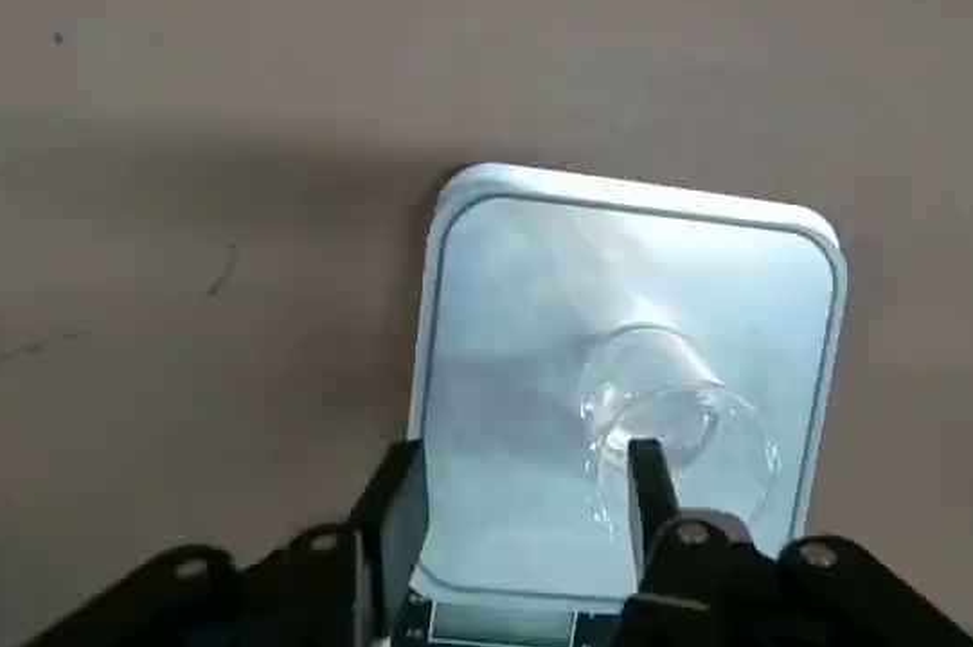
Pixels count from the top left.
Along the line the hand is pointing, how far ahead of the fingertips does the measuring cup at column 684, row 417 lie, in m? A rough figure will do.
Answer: 0.05 m in the pointing direction.
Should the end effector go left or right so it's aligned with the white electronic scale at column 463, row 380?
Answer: That's left.
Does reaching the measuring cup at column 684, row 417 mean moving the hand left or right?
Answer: I'm going with right.
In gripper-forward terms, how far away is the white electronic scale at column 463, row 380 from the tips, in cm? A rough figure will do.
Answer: About 7 cm along the axis.
